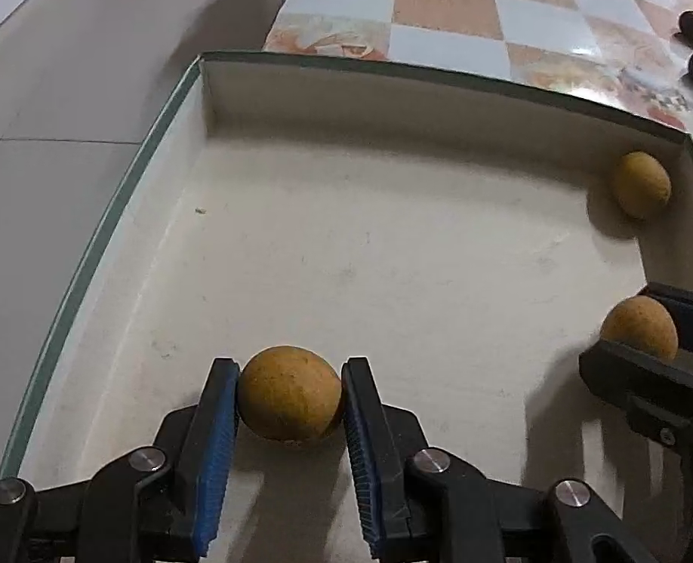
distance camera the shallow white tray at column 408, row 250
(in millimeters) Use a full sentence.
The camera is separated from the shallow white tray at column 408, row 250 by 155 mm.
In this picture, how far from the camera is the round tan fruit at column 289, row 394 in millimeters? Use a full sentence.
The depth of the round tan fruit at column 289, row 394 is 103 mm.
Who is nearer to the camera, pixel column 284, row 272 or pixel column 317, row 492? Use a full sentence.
The nearer to the camera, of pixel column 284, row 272 and pixel column 317, row 492, is pixel column 317, row 492.
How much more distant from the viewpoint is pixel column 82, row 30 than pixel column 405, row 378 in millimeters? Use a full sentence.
With pixel column 405, row 378 set to zero depth, pixel column 82, row 30 sits at 1037 mm.
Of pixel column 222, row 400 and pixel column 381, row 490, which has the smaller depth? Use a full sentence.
In the comparison between pixel column 222, row 400 and pixel column 381, row 490, the closer to the camera is pixel column 381, row 490.
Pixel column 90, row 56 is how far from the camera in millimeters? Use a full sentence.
The z-distance from the camera to pixel column 90, row 56 is 1101 mm.
